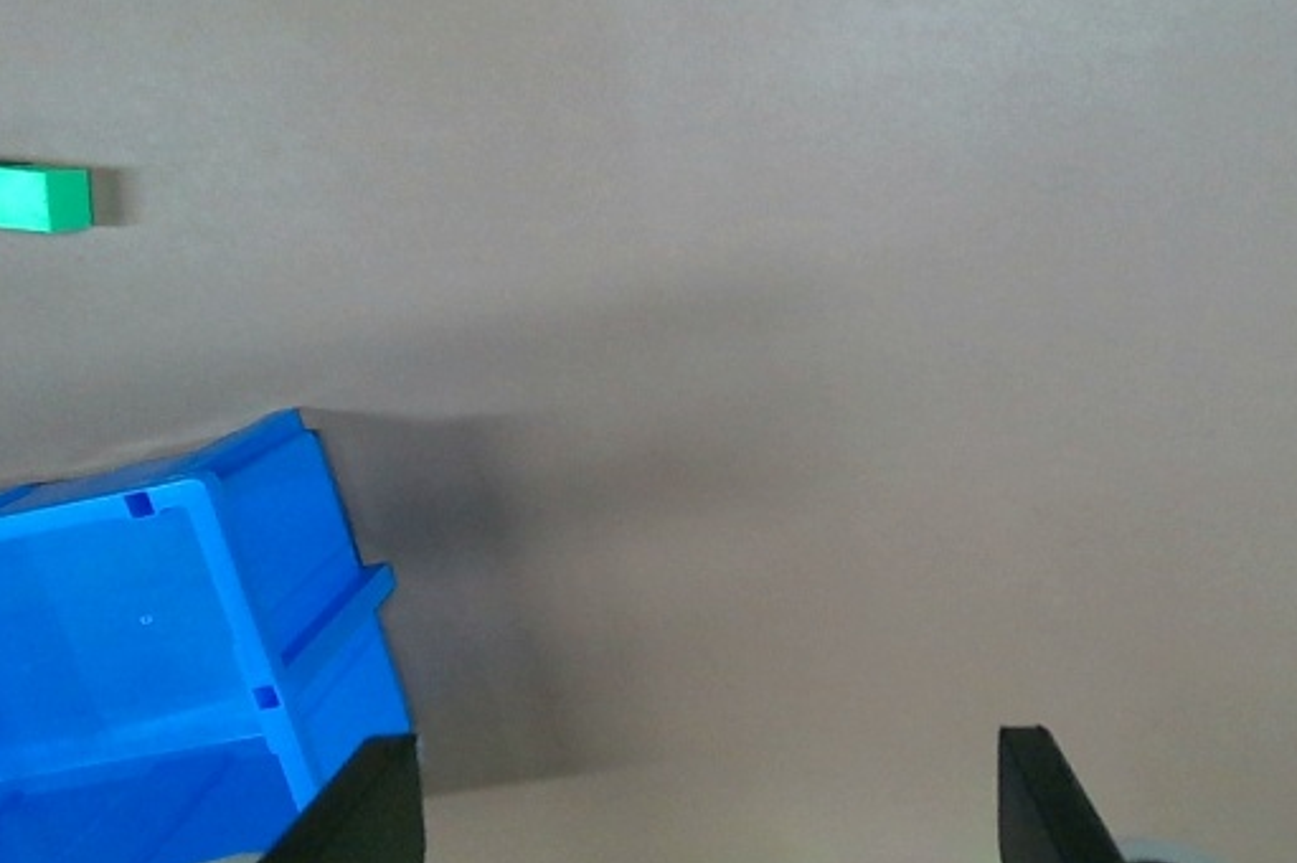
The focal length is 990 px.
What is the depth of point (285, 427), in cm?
60.7
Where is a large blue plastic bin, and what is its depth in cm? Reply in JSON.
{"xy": [173, 663], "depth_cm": 67.8}
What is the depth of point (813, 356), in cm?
61.0
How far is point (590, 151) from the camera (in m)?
0.582
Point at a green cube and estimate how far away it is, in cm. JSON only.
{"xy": [34, 196], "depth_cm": 55.8}
